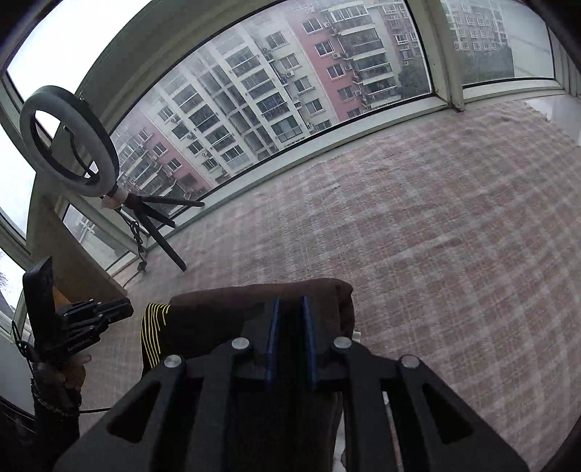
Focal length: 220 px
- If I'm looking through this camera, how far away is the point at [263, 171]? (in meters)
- 0.427m
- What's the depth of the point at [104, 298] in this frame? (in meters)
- 0.483m
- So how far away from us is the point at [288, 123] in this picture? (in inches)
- 15.3in
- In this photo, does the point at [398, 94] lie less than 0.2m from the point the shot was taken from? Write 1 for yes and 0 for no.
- 0
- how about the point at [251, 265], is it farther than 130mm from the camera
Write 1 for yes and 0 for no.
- 1
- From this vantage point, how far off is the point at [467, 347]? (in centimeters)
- 13.5cm
